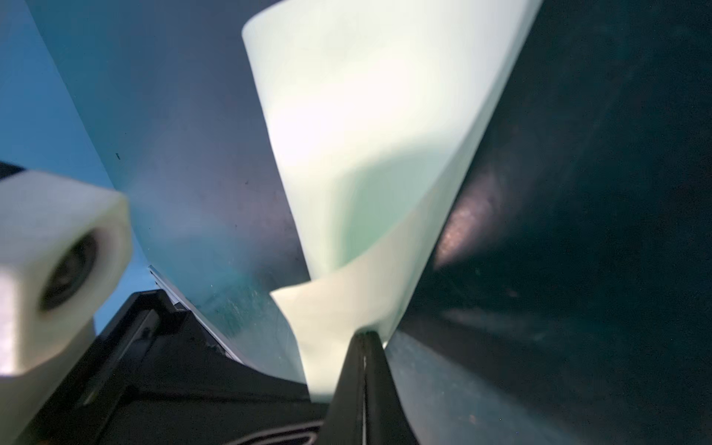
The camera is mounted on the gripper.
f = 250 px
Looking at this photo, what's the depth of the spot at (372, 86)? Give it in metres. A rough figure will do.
Roughly 0.06 m.
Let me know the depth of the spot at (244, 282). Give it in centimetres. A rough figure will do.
Roughly 20 cm.
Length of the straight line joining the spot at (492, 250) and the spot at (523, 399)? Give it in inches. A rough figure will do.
Roughly 2 in.
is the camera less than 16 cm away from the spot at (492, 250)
Yes.
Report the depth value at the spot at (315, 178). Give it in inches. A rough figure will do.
Roughly 4 in.
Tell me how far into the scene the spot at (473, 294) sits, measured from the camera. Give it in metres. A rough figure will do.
Roughly 0.07 m.
